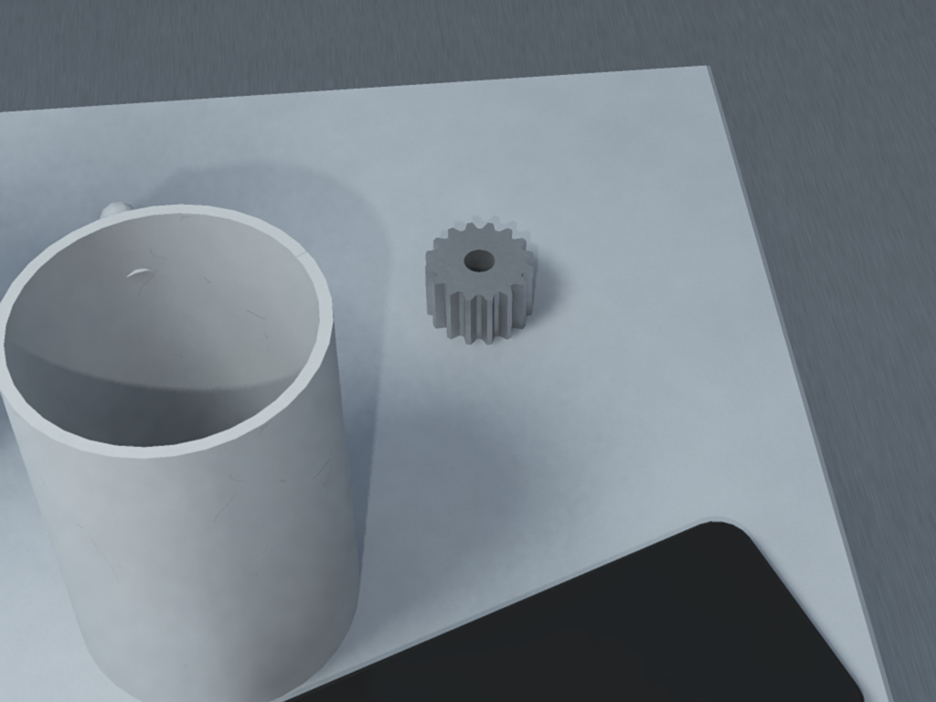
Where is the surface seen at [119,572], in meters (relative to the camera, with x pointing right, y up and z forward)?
(-0.081, -0.052, 0.397)

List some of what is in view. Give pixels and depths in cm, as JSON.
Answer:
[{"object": "mug", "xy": [216, 515], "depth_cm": 38.1}]

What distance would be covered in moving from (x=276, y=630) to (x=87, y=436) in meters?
0.073

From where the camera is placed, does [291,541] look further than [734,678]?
No

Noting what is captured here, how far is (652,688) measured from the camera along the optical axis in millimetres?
438

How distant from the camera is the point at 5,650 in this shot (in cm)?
45.7

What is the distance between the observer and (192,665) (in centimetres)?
42.5

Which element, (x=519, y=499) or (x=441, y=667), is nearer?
(x=441, y=667)

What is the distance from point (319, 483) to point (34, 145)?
24.2 cm

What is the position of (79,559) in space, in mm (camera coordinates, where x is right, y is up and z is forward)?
(-92, -49, 403)

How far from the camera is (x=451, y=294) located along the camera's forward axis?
513 millimetres

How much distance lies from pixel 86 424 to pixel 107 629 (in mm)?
54

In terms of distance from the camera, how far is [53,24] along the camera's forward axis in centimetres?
177.8

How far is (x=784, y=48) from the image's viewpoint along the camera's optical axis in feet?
5.717

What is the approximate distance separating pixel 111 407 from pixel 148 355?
0.018m

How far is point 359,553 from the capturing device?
476 millimetres

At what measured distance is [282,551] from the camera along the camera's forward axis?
1.323ft

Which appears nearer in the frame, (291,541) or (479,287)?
(291,541)
